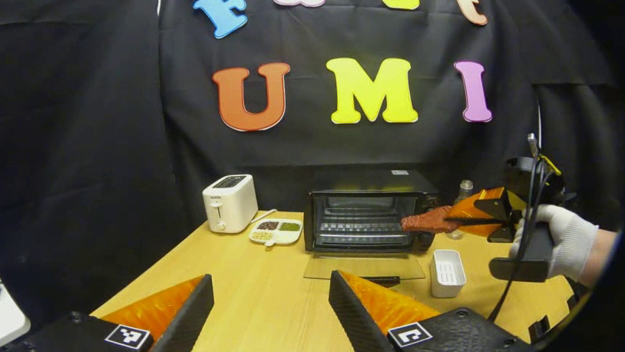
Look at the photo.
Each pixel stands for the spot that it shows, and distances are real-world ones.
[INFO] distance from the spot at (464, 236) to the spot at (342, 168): 52.3 centimeters
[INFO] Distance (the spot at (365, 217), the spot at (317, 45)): 75.4 centimeters
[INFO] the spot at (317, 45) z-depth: 85.9 centimeters
